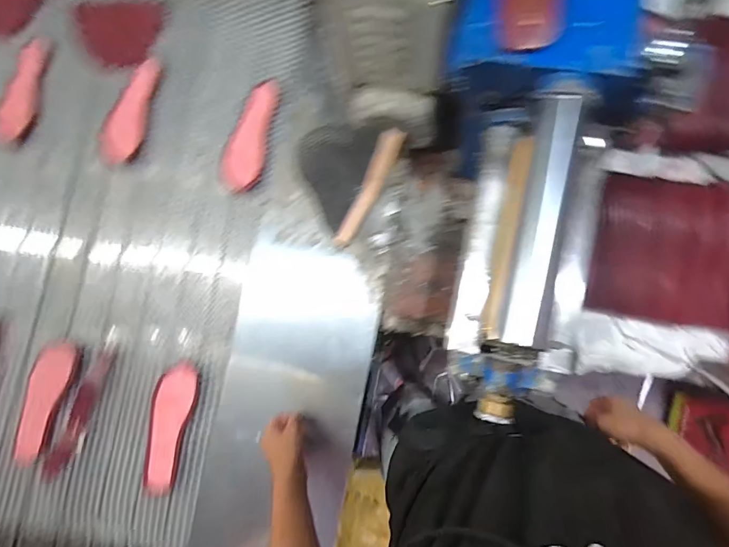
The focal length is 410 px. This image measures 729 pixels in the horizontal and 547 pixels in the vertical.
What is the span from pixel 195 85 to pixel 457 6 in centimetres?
59.2

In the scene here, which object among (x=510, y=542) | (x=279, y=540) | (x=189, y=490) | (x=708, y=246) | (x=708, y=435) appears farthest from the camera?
(x=708, y=435)

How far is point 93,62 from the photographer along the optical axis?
0.871 metres

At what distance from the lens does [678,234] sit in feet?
1.992

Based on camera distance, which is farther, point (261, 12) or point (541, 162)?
point (261, 12)

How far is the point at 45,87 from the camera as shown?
873 millimetres

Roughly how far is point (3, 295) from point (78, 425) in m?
0.289

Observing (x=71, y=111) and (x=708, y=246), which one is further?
(x=71, y=111)

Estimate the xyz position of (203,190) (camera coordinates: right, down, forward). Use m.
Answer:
(-0.321, -0.166, 0.847)

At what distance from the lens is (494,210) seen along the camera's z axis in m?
0.469

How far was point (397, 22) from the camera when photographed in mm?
465

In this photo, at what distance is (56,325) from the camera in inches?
32.35

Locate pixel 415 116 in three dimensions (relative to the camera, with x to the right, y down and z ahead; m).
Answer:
(0.077, -0.235, 0.612)

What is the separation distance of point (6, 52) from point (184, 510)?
97.1cm

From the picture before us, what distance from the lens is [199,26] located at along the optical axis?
0.833 metres

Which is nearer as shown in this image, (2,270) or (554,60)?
(554,60)

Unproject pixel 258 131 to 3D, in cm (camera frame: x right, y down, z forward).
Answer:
(-20.2, -27.4, 80.5)

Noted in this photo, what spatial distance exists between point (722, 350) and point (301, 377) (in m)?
0.700

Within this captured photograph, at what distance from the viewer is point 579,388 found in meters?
1.392

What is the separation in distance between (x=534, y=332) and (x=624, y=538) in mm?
171

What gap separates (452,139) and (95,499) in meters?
0.909

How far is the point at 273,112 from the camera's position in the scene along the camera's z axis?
2.689 ft

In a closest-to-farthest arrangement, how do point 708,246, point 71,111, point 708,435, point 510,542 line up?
1. point 510,542
2. point 708,246
3. point 71,111
4. point 708,435
